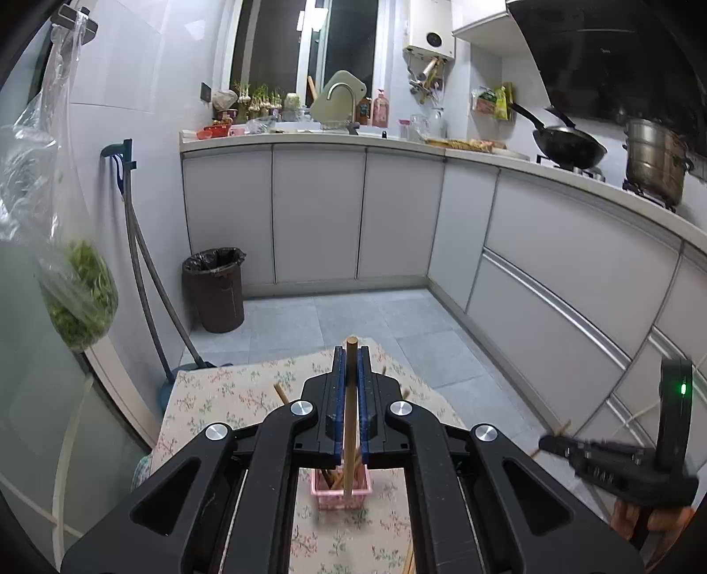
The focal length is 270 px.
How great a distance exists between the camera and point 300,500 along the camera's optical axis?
0.33m

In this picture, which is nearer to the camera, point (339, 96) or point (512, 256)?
point (512, 256)

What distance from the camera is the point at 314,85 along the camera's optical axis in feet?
4.67

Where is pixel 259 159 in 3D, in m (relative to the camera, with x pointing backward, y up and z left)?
(-0.999, 0.542, 0.395)

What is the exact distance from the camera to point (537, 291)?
0.75 m

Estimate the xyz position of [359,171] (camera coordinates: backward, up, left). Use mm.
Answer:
(-1134, 521, -24)

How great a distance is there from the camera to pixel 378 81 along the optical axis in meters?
1.47

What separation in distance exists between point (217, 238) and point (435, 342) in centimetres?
107.8

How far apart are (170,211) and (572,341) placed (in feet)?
4.79

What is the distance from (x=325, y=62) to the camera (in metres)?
1.36

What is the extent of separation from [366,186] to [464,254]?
54.2 centimetres

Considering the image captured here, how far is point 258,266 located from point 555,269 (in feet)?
3.99

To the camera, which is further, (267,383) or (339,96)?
(339,96)

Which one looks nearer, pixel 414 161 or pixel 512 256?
pixel 512 256

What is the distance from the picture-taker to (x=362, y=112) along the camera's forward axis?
1.49 metres

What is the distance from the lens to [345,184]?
1148mm

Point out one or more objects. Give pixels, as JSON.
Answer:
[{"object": "pink holder", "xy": [337, 495]}]

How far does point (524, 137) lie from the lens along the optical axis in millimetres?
1197
